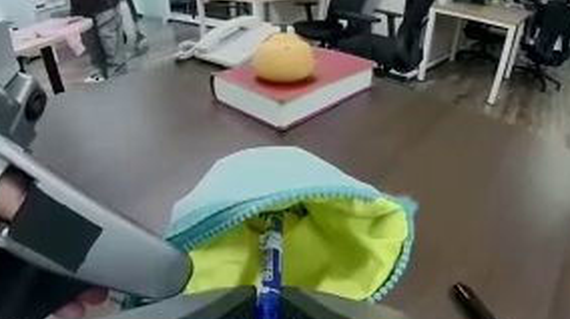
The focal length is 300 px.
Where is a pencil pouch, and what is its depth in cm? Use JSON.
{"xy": [348, 237], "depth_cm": 14.6}
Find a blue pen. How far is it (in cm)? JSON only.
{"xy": [271, 239], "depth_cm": 12.9}
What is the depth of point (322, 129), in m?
0.440
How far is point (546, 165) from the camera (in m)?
0.354
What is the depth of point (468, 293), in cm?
20.2
